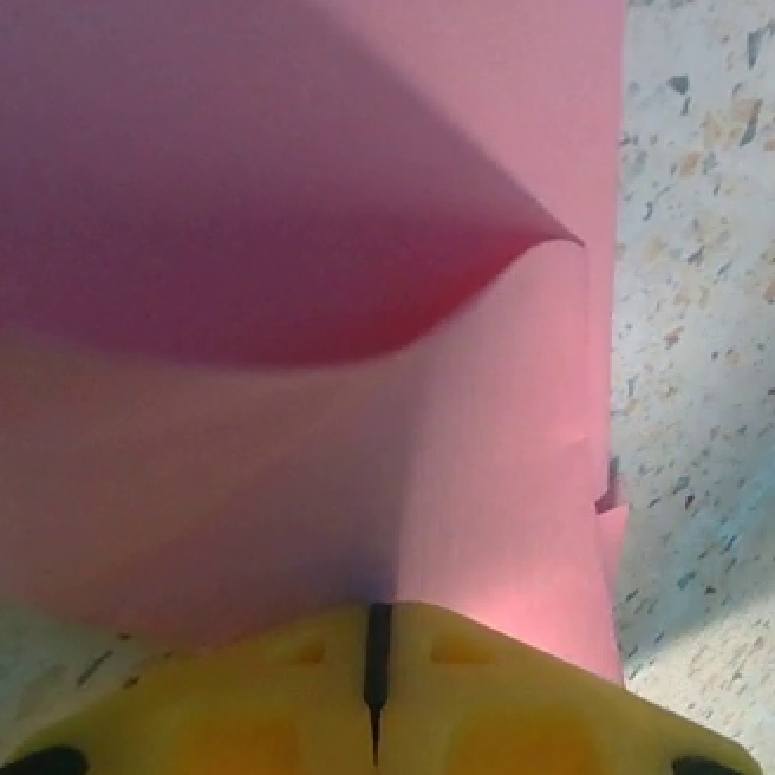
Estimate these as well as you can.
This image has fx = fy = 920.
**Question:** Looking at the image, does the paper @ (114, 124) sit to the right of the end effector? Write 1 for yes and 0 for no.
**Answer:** 0

